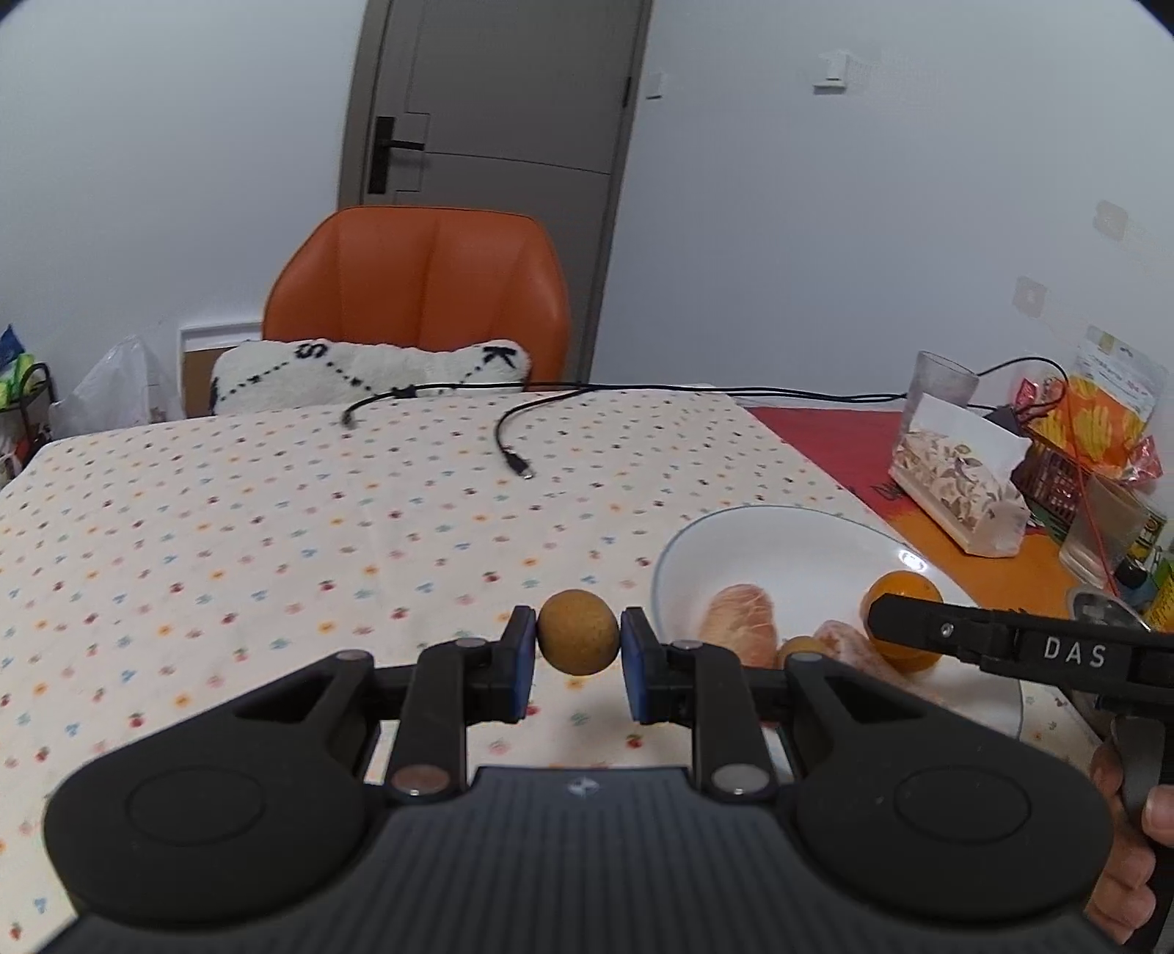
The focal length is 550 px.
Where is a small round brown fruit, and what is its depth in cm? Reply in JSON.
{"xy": [578, 632], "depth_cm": 14.5}
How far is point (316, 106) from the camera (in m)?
1.09
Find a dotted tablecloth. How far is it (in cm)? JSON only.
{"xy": [294, 529], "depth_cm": 28.7}
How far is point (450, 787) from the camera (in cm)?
6.0
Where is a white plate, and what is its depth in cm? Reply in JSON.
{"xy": [764, 536], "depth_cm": 30.4}
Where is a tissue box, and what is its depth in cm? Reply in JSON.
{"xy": [962, 485], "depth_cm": 39.1}
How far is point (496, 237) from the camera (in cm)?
76.8
